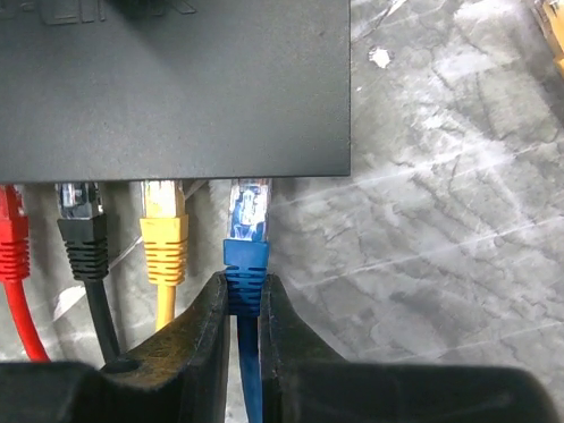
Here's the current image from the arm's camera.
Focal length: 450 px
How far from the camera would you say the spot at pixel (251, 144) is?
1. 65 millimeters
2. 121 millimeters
2
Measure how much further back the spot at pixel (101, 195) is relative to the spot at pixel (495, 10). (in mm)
21 millimeters
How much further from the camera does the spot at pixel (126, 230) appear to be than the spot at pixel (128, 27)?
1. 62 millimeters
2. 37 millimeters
2
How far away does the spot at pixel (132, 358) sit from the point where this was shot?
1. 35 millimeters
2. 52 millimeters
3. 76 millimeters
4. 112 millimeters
3
